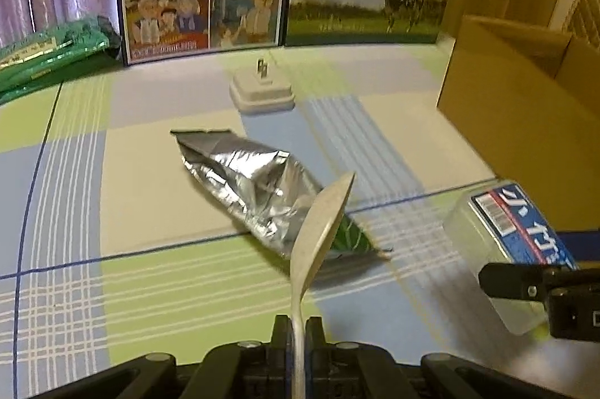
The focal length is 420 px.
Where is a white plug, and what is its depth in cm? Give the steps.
Position in the image: (262, 89)
Opposite edges: (230, 91), (291, 83)
Size in pixels = sqrt((291 - 230)^2 + (91 - 83)^2) = 62 px
Real size ≈ 6.8 cm
Distance from the camera = focal length * real size / size in pixels = 420 * 6.8 / 62 = 46.1 cm
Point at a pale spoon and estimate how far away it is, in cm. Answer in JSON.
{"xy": [324, 224], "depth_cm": 15.5}
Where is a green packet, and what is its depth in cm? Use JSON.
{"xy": [45, 58], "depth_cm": 42.8}
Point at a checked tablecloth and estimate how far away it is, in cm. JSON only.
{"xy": [79, 179], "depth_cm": 35.2}
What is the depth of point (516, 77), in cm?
35.2
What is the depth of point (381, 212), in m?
0.364
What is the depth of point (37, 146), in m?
0.378
